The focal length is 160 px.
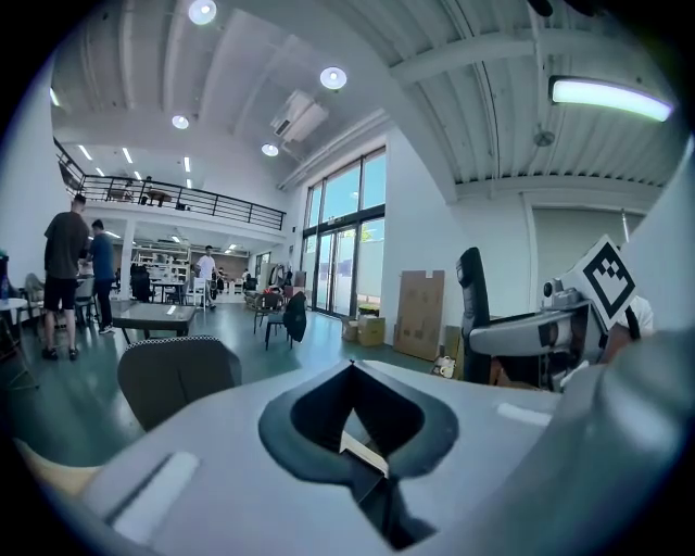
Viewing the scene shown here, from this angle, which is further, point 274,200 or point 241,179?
point 274,200

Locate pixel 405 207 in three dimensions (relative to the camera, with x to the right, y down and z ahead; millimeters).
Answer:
(996, -1261, 2658)

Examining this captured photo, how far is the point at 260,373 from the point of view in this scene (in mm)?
1479

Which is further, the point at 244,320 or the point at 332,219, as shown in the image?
the point at 332,219

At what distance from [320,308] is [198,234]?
4790mm

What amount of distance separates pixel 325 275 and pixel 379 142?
12.119ft

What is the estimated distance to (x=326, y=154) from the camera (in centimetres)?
408.4

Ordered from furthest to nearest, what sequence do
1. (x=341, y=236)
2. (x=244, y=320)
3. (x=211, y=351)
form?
(x=341, y=236) > (x=244, y=320) > (x=211, y=351)

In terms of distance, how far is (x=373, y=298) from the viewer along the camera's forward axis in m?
3.442

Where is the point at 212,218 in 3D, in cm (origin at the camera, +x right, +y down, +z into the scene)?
(-423.7, -190.3, 407.7)

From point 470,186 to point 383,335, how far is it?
8.873 ft

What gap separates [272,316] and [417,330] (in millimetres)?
2096

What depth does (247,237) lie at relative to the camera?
497.1 cm

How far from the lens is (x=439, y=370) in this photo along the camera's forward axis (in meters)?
1.804

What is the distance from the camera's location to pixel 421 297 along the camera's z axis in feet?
7.383

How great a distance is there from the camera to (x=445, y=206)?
220.4 centimetres

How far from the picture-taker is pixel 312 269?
486.2 centimetres
